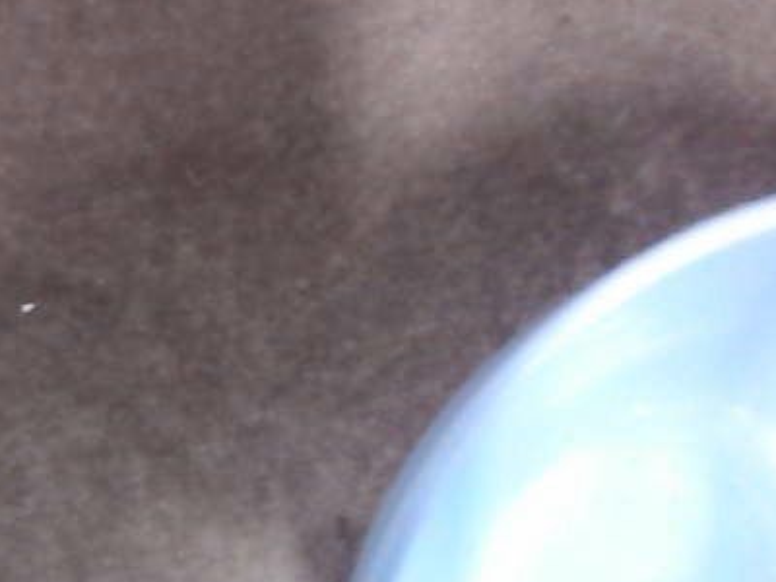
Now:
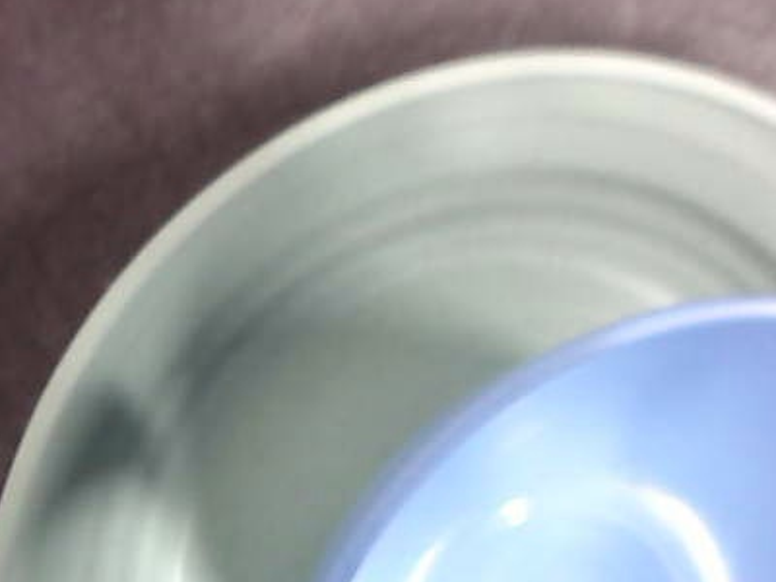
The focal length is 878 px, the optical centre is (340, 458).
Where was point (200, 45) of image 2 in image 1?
out of view
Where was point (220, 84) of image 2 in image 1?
out of view
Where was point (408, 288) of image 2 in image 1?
out of view
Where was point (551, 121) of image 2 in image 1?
out of view
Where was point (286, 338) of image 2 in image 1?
out of view
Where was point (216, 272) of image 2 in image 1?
out of view
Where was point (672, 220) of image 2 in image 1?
out of view
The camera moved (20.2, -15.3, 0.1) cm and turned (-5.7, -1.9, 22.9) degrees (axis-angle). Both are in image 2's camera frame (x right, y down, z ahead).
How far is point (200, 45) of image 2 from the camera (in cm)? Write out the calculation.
Match in image 1: out of view, so can't triangulate
Depth by eye: about 15.6 cm
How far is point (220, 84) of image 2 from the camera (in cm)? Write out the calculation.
Match in image 1: out of view, so can't triangulate
Depth by eye: about 15.7 cm
